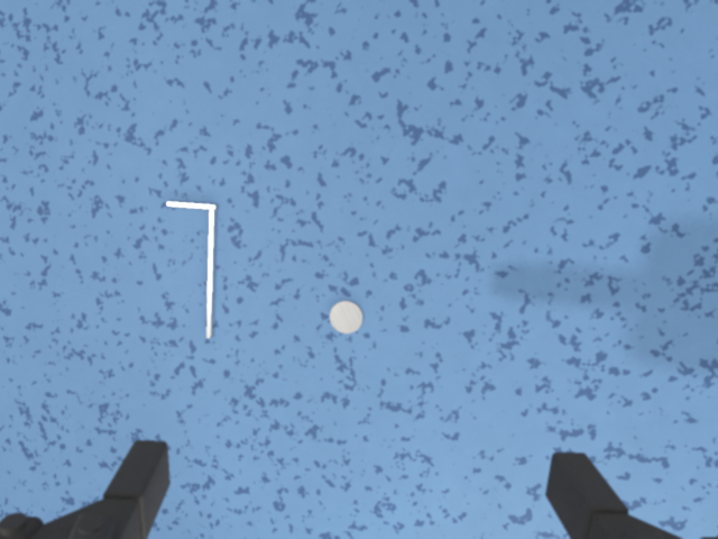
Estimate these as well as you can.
Give me the depth of the coin at (x=346, y=317). Tell me briefly. -> The camera is 12.6 inches from the coin at (x=346, y=317).
Give me the depth of the surface at (x=218, y=491). Tell me briefly. -> The camera is 13.9 inches from the surface at (x=218, y=491).
Give me the depth of the hex key at (x=211, y=254). Tell me briefly. -> The camera is 12.7 inches from the hex key at (x=211, y=254).
Give me the depth of the surface at (x=81, y=448). Tell me briefly. -> The camera is 14.2 inches from the surface at (x=81, y=448).
Give me the depth of the surface at (x=186, y=49). Tell me briefly. -> The camera is 12.1 inches from the surface at (x=186, y=49).
